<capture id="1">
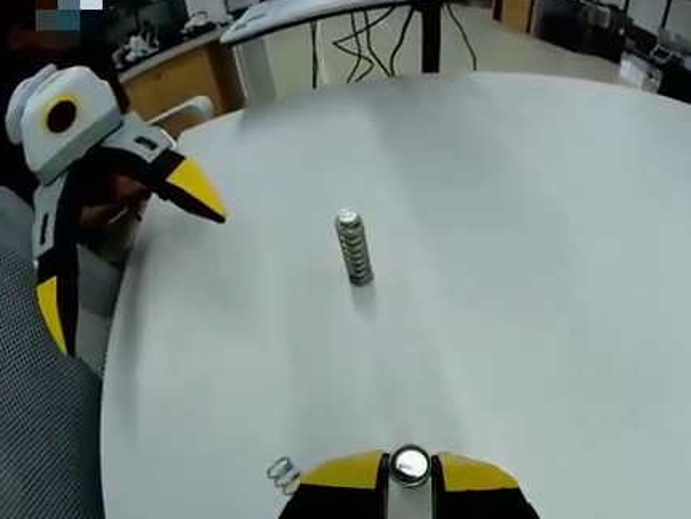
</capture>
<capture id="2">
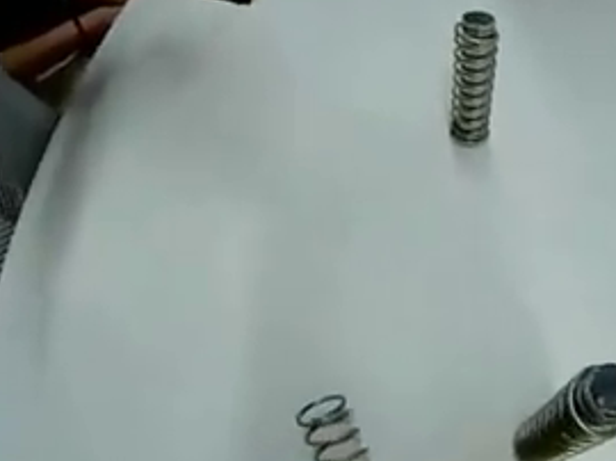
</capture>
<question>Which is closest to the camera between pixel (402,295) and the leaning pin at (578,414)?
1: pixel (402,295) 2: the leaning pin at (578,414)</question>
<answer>2</answer>
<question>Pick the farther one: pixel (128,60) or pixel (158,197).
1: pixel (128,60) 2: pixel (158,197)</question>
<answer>1</answer>
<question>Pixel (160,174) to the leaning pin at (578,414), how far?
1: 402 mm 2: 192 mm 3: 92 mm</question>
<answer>2</answer>
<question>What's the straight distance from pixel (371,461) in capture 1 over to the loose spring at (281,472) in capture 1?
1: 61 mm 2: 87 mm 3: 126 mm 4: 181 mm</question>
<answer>2</answer>
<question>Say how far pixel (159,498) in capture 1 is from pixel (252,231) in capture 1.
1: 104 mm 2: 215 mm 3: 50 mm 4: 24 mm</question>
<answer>2</answer>
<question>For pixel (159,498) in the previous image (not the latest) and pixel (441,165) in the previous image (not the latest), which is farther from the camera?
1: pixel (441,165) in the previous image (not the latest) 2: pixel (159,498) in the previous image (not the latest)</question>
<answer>1</answer>
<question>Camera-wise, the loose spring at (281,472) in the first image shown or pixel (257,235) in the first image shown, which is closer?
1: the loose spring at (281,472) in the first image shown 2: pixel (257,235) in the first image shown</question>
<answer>1</answer>
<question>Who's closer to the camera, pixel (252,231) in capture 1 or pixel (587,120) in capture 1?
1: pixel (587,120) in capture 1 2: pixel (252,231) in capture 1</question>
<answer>2</answer>
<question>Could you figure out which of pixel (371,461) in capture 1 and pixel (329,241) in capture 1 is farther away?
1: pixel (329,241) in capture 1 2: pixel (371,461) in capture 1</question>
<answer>1</answer>
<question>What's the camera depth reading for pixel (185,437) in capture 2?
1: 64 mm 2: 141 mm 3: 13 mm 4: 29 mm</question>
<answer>2</answer>
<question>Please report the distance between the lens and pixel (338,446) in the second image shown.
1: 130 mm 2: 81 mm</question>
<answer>1</answer>
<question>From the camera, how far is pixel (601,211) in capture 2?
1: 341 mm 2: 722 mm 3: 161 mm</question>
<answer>3</answer>
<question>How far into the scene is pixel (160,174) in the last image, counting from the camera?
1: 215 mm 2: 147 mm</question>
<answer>1</answer>
